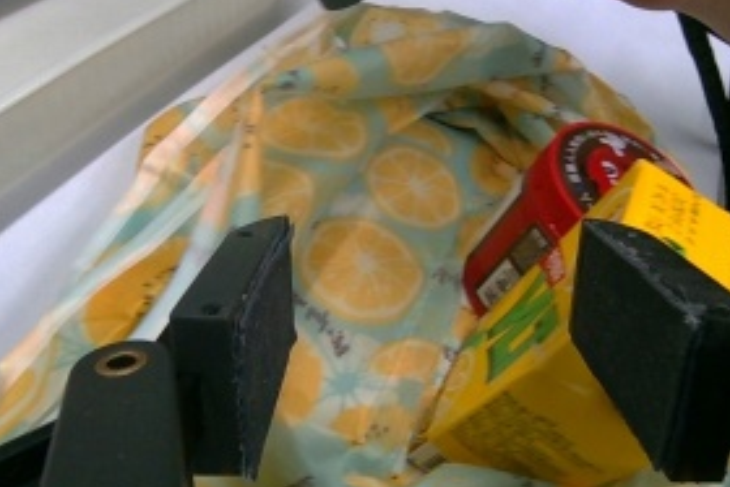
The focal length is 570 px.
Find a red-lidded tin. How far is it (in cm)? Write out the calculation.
Position in the image: (590, 154)
Opposite edges: (470, 254), (645, 141)
Apparent size = sqrt((645 - 470)^2 + (254 - 141)^2) = 208 px
Physical size ≈ 8.0 cm
Depth = focal length * physical size / apparent size = 570 * 8.0 / 208 = 21.9 cm
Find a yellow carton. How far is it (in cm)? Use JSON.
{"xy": [525, 420], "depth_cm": 14.8}
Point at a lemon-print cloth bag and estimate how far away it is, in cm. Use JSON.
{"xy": [371, 136], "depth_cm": 22.7}
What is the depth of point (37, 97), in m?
0.19
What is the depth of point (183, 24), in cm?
24.5
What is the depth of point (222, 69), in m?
0.27
